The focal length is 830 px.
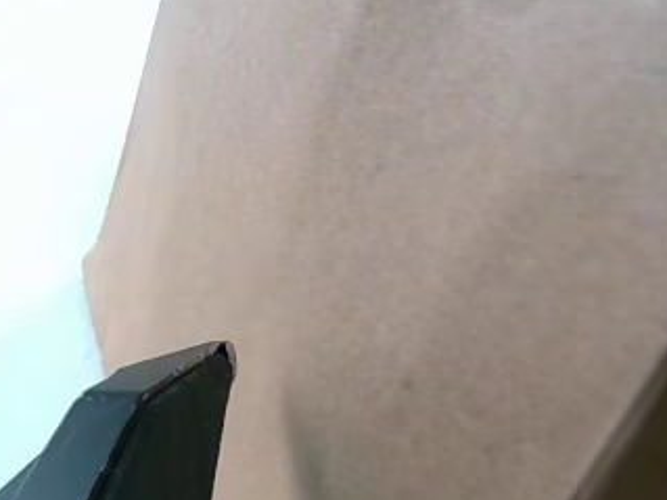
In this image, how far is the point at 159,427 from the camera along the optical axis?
0.260ft

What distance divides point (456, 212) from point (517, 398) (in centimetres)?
2.4

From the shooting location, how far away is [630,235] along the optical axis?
0.227 ft

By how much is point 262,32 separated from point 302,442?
0.078 metres

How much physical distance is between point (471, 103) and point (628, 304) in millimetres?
33

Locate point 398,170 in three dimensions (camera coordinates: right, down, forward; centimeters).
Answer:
(0.8, -1.0, 10.1)

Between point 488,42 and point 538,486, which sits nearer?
point 538,486

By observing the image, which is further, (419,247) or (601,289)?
(419,247)

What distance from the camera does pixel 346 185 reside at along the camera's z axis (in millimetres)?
111

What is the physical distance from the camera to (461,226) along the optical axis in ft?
0.288

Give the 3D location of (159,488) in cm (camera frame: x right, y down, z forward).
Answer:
(-1.6, 2.2, 7.8)

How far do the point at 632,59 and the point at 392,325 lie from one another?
0.131 ft

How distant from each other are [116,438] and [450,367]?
0.032 metres

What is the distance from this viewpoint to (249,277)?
0.135 metres

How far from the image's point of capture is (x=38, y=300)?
0.246m

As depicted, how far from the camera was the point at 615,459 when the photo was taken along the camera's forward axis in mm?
66

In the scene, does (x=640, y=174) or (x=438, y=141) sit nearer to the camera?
(x=640, y=174)

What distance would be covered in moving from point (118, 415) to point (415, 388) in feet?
0.095

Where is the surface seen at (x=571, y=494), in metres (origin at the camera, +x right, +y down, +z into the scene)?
(0.020, 0.021, 0.067)

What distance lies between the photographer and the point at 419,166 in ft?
0.318

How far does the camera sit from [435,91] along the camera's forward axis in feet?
0.317
